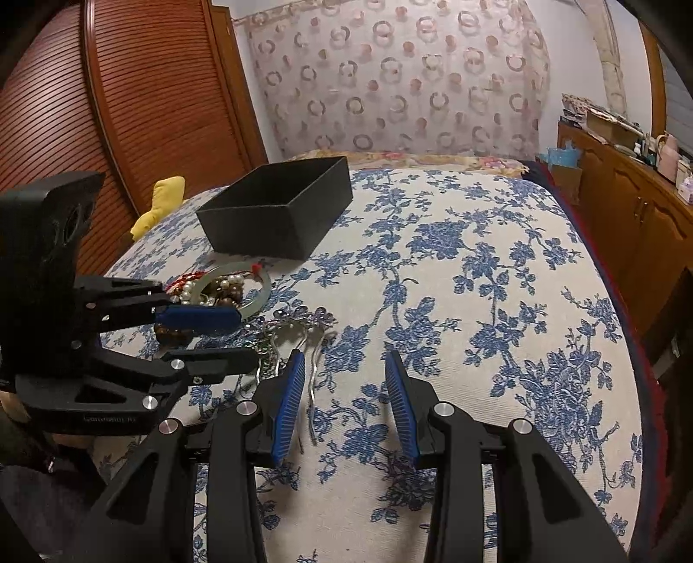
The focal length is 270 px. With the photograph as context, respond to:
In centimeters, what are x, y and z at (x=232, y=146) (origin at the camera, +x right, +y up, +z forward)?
(-59.0, 76.6, 115.8)

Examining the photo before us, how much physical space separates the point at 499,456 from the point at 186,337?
21.8 centimetres

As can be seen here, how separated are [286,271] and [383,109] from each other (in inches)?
79.95

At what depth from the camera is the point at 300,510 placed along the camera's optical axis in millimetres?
95

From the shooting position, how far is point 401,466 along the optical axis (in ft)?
0.346

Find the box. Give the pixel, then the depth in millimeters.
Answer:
[277,208], 202 millimeters

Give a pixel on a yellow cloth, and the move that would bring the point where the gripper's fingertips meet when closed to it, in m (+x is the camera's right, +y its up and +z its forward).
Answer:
(160, 203), offset (-0.530, 0.291, 0.473)

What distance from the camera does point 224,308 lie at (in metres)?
0.171

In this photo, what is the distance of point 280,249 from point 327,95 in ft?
6.924

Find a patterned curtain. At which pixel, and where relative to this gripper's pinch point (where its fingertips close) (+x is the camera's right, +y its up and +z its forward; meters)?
(389, 78), offset (0.328, 1.619, 1.354)

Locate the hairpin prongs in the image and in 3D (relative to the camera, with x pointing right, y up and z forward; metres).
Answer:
[312, 381], at (-0.019, -0.052, 0.149)

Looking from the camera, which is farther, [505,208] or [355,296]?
[505,208]

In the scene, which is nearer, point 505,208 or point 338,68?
point 505,208

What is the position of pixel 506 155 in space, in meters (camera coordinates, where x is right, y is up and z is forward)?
(1.246, 1.058, 1.583)

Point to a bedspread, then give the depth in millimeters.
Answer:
[476,303], 168 millimeters

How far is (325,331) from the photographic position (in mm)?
175

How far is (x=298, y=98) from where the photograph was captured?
175.5 centimetres

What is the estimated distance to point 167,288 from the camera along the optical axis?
254 mm

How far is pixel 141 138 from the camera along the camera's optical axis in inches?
26.09

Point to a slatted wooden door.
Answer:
(130,108)

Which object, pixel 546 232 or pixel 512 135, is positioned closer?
pixel 546 232

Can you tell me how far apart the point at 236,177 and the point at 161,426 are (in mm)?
1446

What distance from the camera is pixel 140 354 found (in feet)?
0.614
